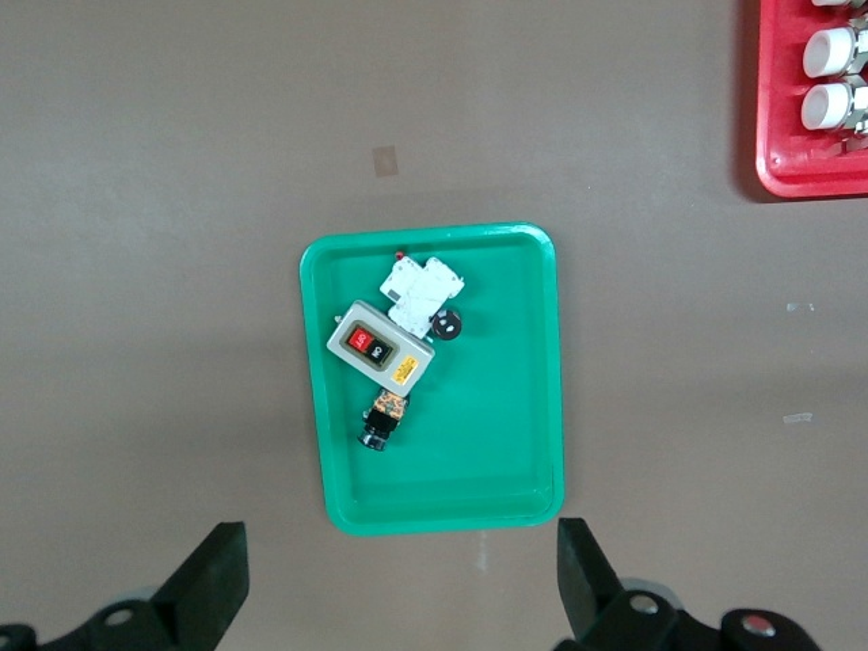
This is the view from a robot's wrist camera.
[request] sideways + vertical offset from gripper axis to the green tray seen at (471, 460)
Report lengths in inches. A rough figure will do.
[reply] Right by 2 inches / down by 5 inches.
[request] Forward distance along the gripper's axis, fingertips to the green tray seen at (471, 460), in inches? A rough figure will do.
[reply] 17 inches.
